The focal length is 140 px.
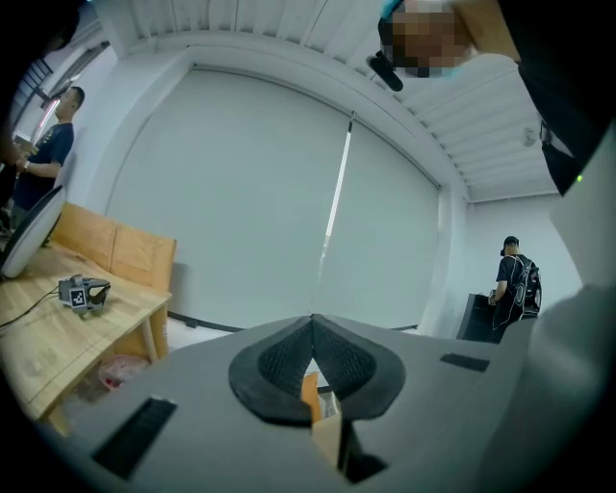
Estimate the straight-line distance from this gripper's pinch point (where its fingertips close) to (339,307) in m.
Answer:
1.14

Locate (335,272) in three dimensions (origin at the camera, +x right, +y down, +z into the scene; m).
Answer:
(0.208, 0.206, 1.106)

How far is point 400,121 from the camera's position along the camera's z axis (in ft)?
3.75

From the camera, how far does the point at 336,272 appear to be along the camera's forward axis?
110.8 cm

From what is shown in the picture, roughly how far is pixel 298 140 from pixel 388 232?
114.6 centimetres

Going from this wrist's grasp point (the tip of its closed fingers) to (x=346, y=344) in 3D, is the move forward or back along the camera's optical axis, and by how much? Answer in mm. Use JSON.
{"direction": "back", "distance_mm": 38}

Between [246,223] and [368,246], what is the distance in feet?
3.23

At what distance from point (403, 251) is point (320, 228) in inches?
40.09

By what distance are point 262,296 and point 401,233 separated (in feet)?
4.79

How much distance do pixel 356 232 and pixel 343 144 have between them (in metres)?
0.79

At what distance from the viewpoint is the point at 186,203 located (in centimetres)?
73.2

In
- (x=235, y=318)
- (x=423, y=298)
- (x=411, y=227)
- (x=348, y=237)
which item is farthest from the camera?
(x=423, y=298)

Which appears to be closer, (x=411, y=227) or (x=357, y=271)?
(x=357, y=271)

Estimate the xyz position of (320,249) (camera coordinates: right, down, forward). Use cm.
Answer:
(9.0, 3.1, 105.9)

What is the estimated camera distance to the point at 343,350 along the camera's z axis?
2.89 inches

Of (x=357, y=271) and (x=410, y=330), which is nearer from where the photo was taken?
(x=357, y=271)

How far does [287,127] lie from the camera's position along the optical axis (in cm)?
94.2

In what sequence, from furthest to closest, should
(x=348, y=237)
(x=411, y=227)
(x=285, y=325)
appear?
1. (x=411, y=227)
2. (x=348, y=237)
3. (x=285, y=325)

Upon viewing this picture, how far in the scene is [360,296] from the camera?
3.947 feet

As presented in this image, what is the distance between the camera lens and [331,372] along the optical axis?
79 millimetres

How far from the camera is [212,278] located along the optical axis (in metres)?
0.80

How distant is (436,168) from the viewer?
5.094 feet

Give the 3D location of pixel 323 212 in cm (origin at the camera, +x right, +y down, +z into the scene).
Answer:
(11.3, -24.8, 106.1)

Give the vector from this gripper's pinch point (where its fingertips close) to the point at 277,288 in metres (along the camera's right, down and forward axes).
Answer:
(-0.218, 0.238, 0.842)

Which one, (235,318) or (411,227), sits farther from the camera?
(411,227)

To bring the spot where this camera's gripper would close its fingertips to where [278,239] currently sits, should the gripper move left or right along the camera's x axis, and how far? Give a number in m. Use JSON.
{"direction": "left", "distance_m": 0.206}

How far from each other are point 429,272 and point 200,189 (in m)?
2.62
